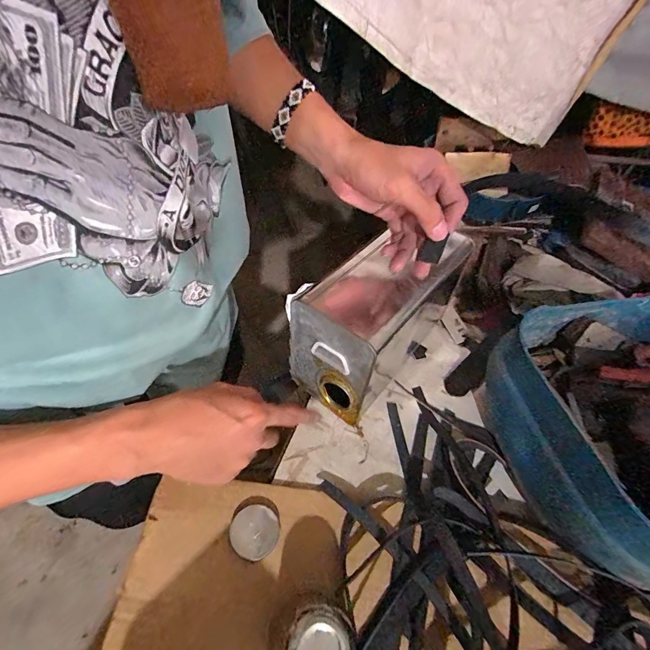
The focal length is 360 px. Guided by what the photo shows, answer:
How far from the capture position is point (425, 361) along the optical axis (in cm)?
53.7

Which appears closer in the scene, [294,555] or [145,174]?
[145,174]

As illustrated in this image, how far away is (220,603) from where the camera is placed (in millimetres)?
337

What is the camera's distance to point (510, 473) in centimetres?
43.1

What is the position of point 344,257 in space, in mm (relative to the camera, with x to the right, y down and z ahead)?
(23, -80, 433)

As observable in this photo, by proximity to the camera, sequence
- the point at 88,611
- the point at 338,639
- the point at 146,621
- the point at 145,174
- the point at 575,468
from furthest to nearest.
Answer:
the point at 88,611, the point at 575,468, the point at 146,621, the point at 338,639, the point at 145,174

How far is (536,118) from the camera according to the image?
775 millimetres

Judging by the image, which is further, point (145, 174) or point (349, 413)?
point (349, 413)

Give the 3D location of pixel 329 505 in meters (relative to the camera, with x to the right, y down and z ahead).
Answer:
(0.005, 0.192, 0.387)

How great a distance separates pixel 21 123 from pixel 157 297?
0.147 m

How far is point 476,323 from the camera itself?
0.598 m

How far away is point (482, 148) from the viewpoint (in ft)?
2.687

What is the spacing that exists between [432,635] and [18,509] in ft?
3.818

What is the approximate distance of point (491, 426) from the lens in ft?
1.558

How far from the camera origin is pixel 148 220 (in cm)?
24.7

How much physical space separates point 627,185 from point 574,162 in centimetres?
14.5

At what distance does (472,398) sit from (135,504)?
532 mm

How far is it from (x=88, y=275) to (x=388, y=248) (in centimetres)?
25.3

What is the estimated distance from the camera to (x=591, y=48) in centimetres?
68.5

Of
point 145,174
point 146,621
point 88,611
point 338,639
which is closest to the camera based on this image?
point 145,174

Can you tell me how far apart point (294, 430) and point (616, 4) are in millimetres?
906

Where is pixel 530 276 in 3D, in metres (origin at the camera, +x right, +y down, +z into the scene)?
(0.322, -0.075, 0.568)

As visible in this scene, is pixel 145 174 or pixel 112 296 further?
pixel 112 296
